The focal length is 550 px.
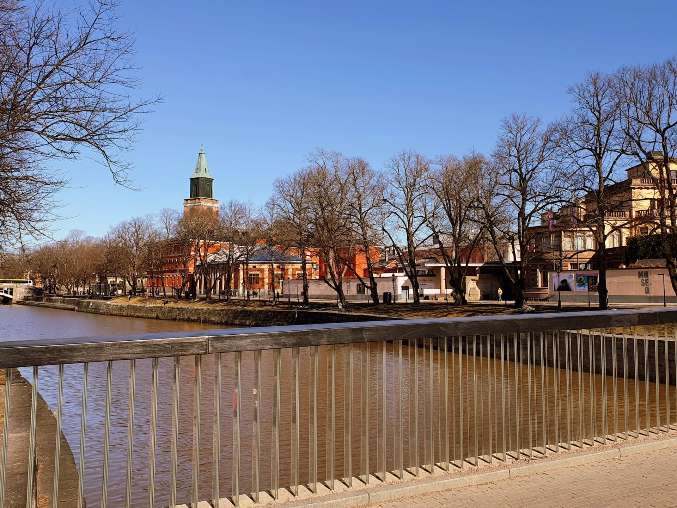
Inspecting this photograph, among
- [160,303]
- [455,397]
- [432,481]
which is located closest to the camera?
[432,481]

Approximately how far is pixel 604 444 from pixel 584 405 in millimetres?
417

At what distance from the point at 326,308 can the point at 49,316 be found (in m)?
34.3

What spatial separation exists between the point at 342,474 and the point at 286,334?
5.56 meters

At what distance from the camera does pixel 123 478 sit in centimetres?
860

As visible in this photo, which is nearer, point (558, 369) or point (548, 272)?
point (558, 369)

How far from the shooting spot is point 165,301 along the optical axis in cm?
6538

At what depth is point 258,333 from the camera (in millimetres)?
3957

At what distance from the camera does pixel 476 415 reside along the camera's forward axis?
5070mm

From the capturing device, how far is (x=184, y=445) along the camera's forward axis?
10844mm

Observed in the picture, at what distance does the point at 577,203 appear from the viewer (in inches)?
1102

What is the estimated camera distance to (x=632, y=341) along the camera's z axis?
6.67 meters

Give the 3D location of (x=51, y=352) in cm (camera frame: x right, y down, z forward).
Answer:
(-174, 60, 335)

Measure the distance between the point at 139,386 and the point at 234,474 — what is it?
12113 millimetres

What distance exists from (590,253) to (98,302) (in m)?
58.6

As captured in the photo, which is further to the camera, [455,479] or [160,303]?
[160,303]

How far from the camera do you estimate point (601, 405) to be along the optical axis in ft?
19.9

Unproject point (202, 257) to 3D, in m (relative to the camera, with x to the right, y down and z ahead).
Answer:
(-16.63, 0.41, 67.44)

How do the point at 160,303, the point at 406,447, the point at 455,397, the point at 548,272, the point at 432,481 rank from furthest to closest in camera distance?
the point at 160,303
the point at 548,272
the point at 406,447
the point at 455,397
the point at 432,481

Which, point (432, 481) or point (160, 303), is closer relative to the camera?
point (432, 481)

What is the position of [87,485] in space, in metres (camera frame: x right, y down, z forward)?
(-3.75, 3.46, 8.25)

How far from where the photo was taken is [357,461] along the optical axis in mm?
9789

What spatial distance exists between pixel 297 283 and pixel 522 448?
61.4 metres
